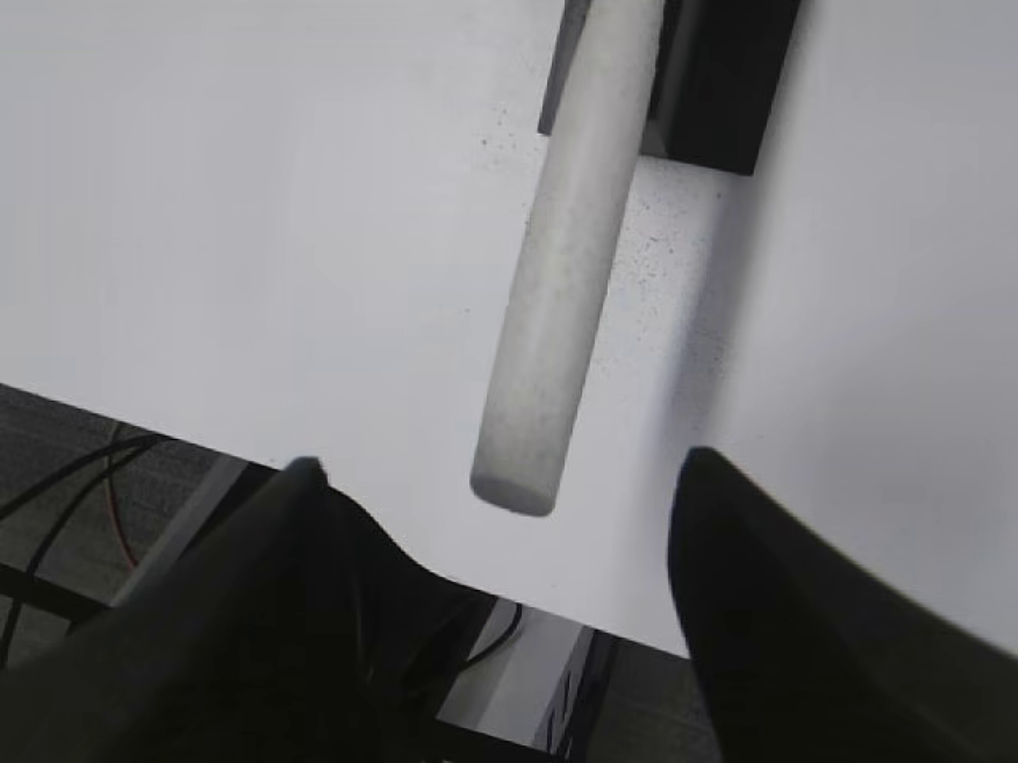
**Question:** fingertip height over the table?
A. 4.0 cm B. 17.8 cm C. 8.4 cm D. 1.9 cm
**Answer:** B

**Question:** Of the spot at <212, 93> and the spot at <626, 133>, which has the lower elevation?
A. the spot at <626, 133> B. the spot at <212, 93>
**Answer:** B

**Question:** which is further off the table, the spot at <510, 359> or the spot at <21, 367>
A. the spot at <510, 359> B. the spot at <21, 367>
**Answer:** A

